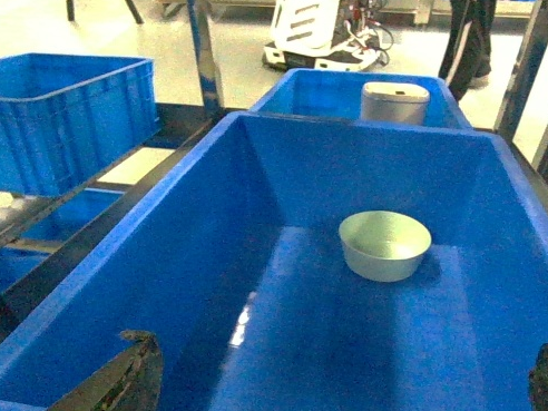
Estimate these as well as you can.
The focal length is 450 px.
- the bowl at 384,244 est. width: 115 mm
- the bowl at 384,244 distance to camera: 640 mm
